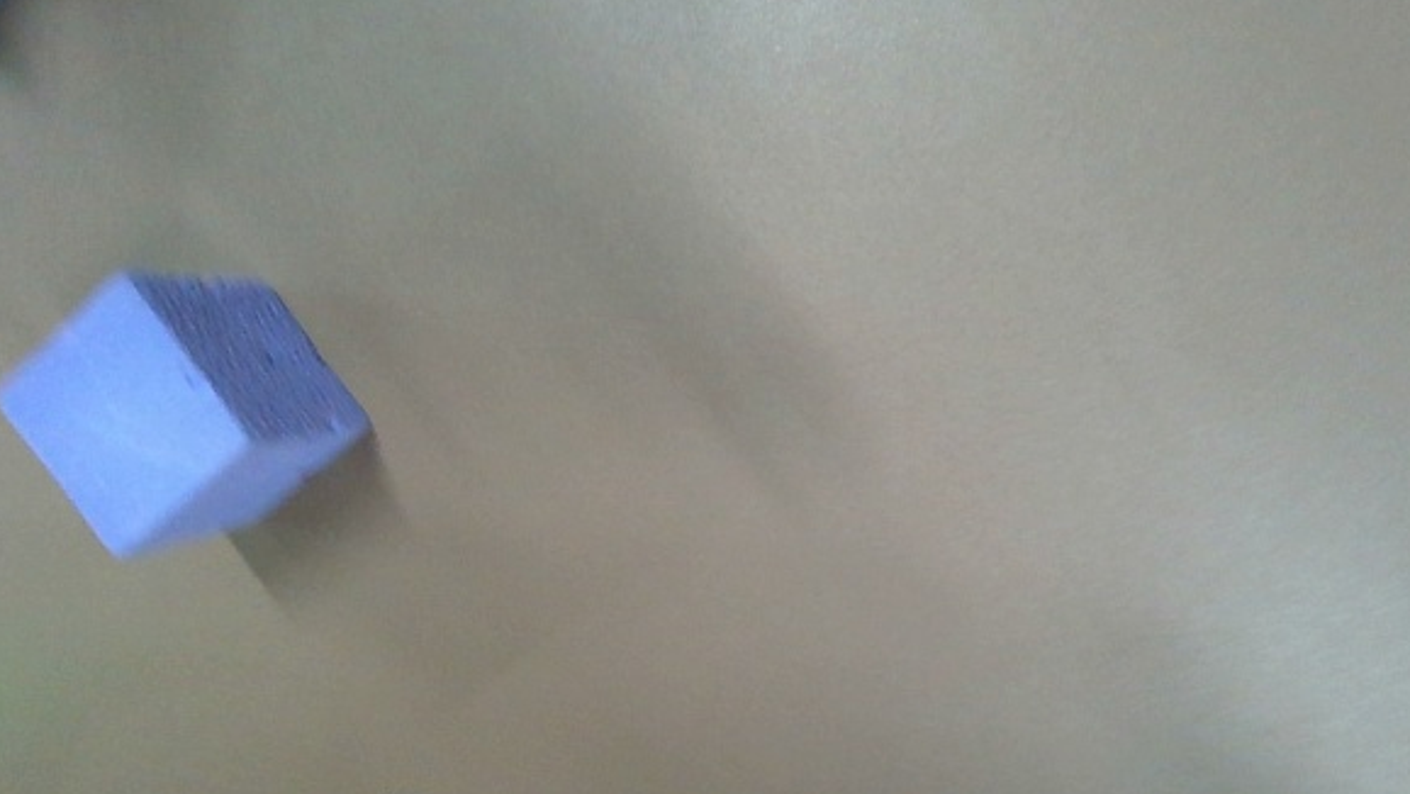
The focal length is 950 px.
How wide is the purple block at (176,405) from the gripper's point of view in cm? Answer in JSON. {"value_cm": 8.3}
Give me the range from the camera to the purple block at (176,405). Answer in cm. Answer in JSON. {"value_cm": 26.1}
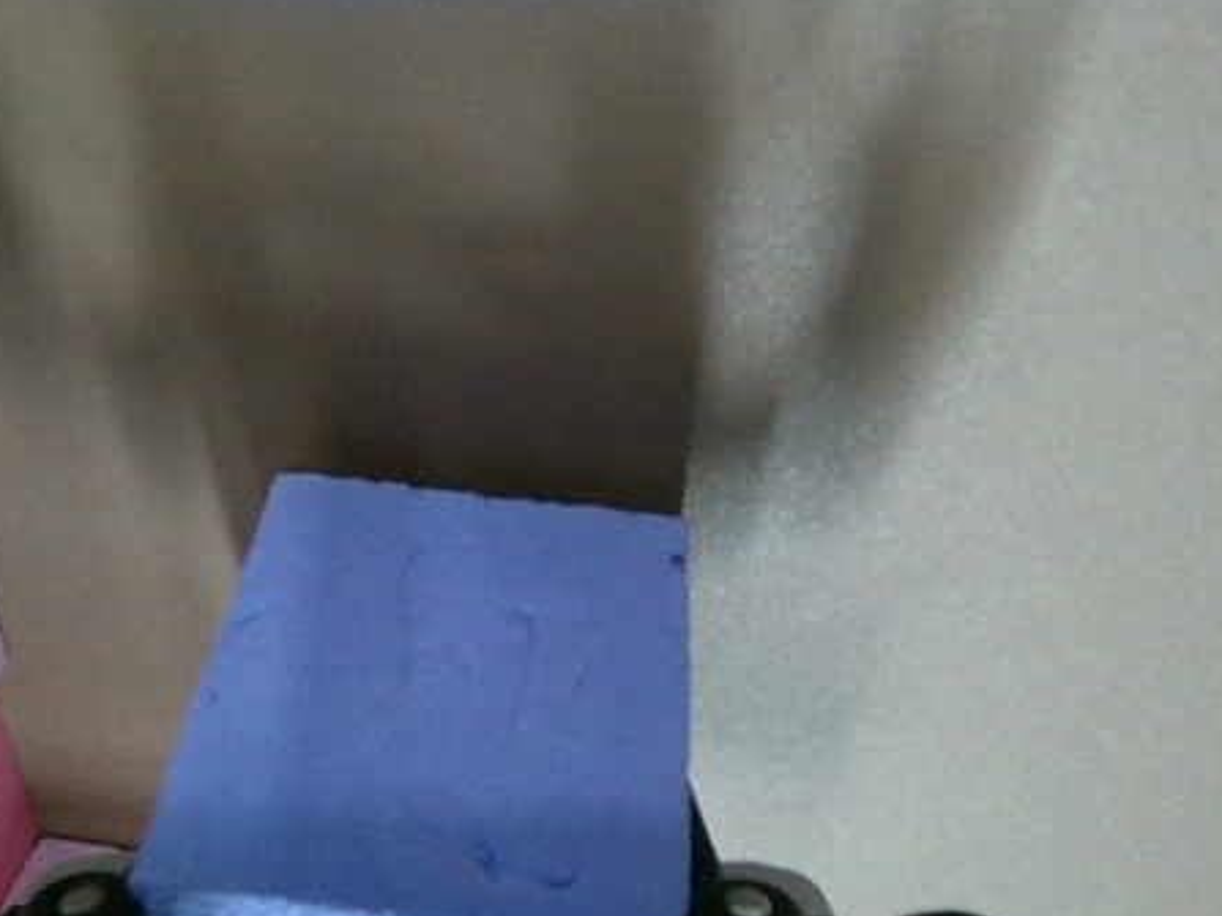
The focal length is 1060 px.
Give me the range from the camera to the purple block at (436,731). Answer in cm. Answer in JSON. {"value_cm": 12.1}
